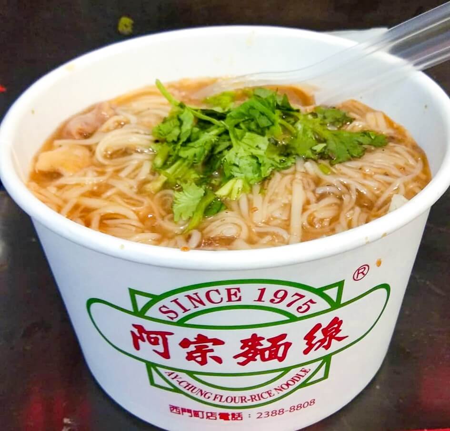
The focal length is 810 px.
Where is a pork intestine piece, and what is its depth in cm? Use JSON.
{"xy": [64, 159], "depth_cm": 24.5}
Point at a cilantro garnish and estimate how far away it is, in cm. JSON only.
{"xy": [243, 147], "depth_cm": 23.3}
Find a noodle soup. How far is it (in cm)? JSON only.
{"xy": [256, 217], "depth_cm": 22.5}
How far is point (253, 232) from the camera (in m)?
0.22
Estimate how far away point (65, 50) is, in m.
0.30
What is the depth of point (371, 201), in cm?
23.2
